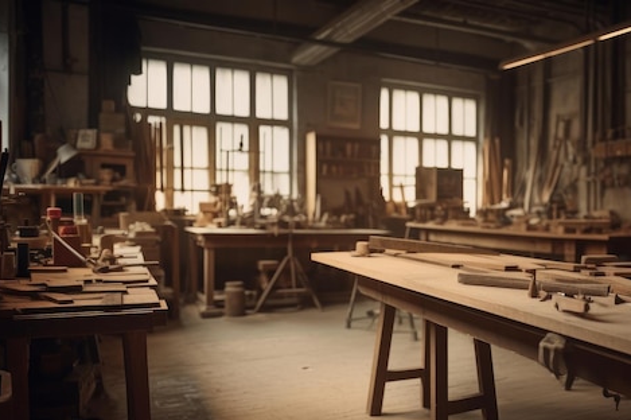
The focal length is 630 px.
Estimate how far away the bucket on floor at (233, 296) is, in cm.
683.2
